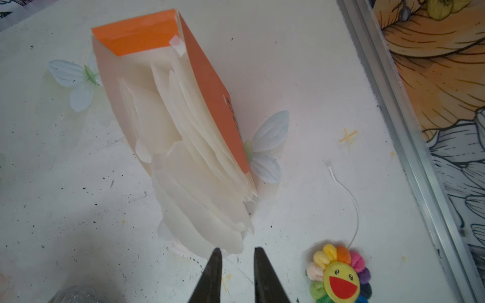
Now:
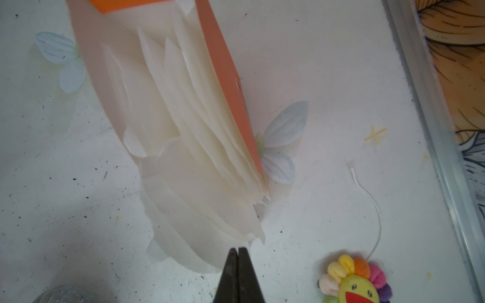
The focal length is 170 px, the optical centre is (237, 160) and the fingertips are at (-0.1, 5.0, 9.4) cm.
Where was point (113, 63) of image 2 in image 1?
[127, 92]
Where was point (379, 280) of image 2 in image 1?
[359, 265]
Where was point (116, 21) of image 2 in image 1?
[128, 61]
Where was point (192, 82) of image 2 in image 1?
[187, 103]
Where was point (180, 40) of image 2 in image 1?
[176, 74]
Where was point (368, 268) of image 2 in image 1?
[349, 255]
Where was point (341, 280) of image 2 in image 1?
[325, 266]
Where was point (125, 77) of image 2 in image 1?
[136, 102]
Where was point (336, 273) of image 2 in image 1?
[321, 260]
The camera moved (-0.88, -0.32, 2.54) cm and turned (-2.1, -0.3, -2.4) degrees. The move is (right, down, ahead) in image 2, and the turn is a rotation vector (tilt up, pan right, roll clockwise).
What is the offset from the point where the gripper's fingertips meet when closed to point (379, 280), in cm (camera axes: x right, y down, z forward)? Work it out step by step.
Match in image 1: (359, 265)
Lens distortion: small
Without the rotation = (359, 265) rotated by (2.1, 0.3, 2.4) degrees = (353, 262)
Shift in x = 353 - 379 = -26 px
Pixels from centre = 353 - 237 = 116 px
Depth = (focal length · move right - pixels from centre · move ahead) / shift = (170 · (-0.88) - 116 · 2.54) / (-26) = (-149.6 - 294.64) / (-26) = -444.24 / (-26) = 17.1 cm
Right of the camera ≈ 14.4 cm
Down from the camera ≈ 11.3 cm
From the fingertips = (right, down, depth) - fingertips = (14.4, 11.3, 17.1) - (-0.1, 5.0, 9.4) = (14.5, 6.3, 7.7) cm
Would the fingertips close on that exact spot? no
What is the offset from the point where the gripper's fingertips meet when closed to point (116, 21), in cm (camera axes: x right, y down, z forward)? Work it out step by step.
Match in image 1: (128, 61)
Lens distortion: small
Without the rotation = (128, 61) rotated by (2.1, 0.3, 2.4) degrees = (131, 48)
Shift in y = 48 - 21 = 27 px
Pixels from centre = 48 - 160 = -112 px
Depth = (focal length · move down - pixels from centre · move ahead) / shift = (170 · (-0.32) - (-112) · 2.54) / 27 = (-54.4 - (-284.48)) / 27 = 230.08 / 27 = 8.5 cm
Right of the camera ≈ -6.1 cm
Down from the camera ≈ -6.5 cm
From the fingertips = (right, down, depth) - fingertips = (-6.1, -6.5, 8.5) - (-0.1, 5.0, 9.4) = (-6.0, -11.5, -0.9) cm
Would the fingertips close on that exact spot? no
